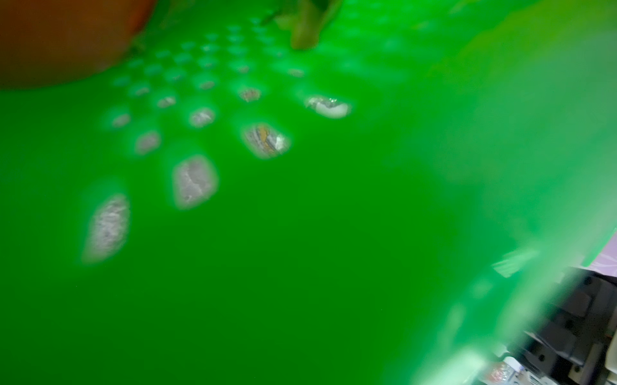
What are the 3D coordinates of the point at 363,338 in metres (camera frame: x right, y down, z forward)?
(0.018, 0.043, 0.067)

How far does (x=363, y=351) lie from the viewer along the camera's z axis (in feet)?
0.217

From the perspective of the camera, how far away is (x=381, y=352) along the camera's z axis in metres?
0.076

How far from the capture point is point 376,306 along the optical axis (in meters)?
0.071

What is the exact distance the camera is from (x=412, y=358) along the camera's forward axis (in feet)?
0.331

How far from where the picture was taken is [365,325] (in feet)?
0.223

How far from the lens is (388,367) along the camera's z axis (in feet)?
0.231

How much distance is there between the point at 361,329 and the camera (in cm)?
6.7

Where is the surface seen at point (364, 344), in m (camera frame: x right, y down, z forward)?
(0.018, 0.045, 0.066)

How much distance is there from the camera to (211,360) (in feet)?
0.210

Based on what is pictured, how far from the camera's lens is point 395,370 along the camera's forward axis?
6.5 centimetres
